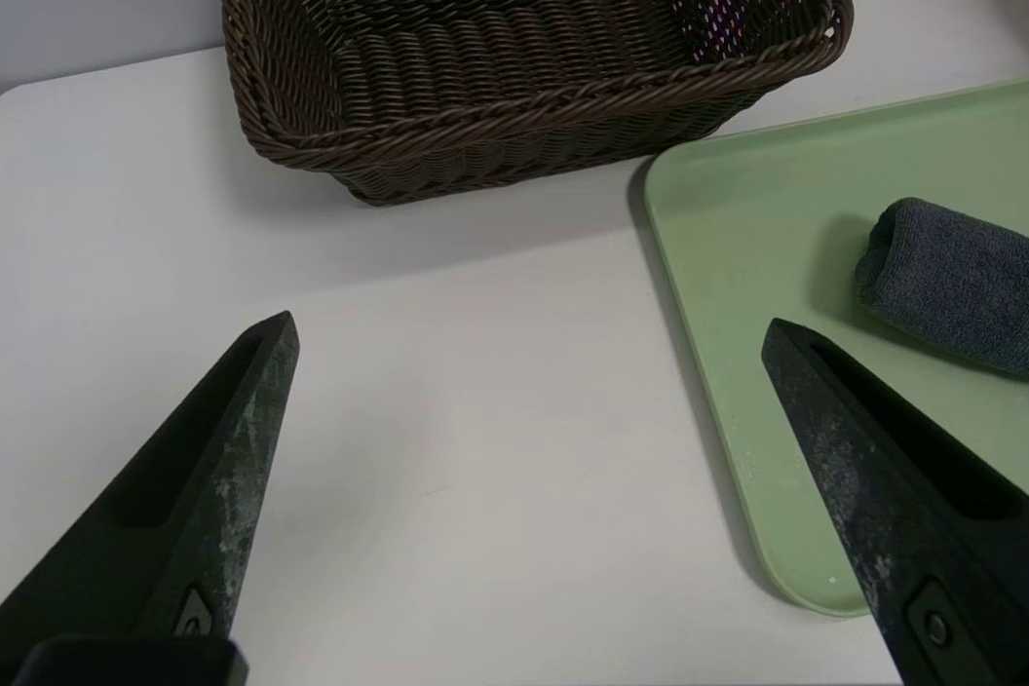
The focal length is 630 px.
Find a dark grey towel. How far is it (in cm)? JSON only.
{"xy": [961, 281], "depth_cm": 30.2}
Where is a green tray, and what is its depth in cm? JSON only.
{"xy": [770, 198], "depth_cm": 37.3}
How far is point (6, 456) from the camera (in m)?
0.350
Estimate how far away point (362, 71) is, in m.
0.416
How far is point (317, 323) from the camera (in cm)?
36.6
